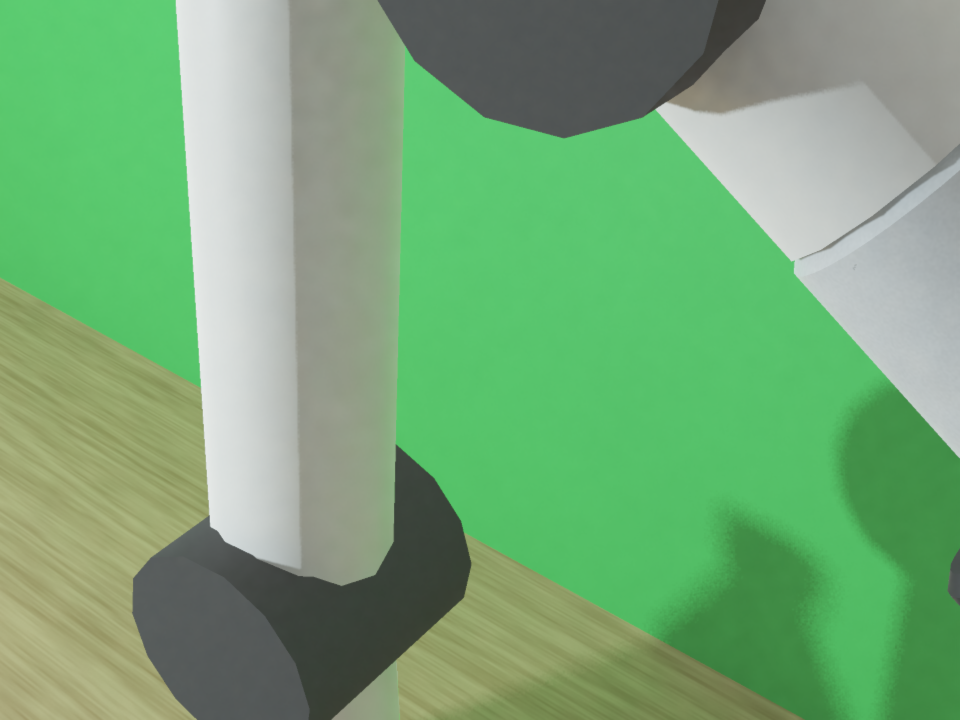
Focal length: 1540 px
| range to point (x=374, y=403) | 43.5 centimetres. |
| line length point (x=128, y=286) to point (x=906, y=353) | 76.6 centimetres. |
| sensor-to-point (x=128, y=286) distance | 97.2 centimetres. |
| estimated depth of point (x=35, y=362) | 99.2 centimetres. |
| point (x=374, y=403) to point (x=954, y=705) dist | 34.4 centimetres. |
